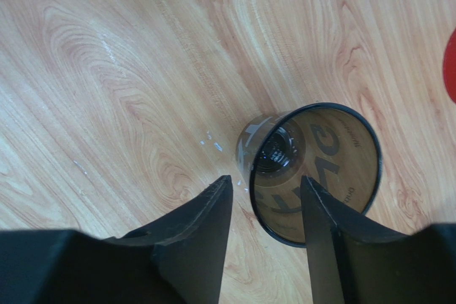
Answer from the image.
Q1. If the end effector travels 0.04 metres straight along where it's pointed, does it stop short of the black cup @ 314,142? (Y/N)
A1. Y

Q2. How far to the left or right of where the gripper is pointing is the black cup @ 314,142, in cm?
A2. Around 4 centimetres to the right.

